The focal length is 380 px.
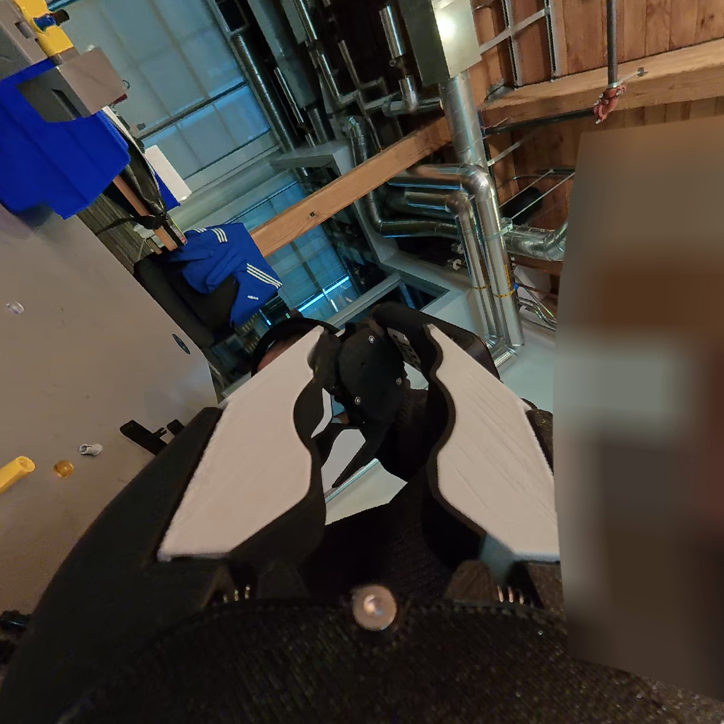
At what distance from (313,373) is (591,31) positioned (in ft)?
10.515

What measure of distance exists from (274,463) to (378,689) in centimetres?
4.4

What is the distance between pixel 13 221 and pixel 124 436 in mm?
215

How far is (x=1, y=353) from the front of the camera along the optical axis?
198 mm

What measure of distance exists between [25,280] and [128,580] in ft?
0.975

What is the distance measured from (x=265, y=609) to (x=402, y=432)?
0.364 m

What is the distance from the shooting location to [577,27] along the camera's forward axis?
2.272 metres

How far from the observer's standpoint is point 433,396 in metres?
0.104

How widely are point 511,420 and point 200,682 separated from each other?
0.242 feet

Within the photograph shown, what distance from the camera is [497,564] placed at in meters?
0.062

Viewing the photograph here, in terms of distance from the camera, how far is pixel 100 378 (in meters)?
0.271

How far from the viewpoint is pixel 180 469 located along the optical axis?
0.079m

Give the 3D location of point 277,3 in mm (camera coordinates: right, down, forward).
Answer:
(-877, -3780, 4119)

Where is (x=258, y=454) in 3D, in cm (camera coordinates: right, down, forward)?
(-2.2, 2.0, 8.1)

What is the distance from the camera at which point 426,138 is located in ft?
9.679

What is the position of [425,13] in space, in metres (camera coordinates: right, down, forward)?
(0.376, -1.994, 2.188)

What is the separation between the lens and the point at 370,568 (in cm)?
32.1

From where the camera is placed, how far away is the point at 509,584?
63 mm
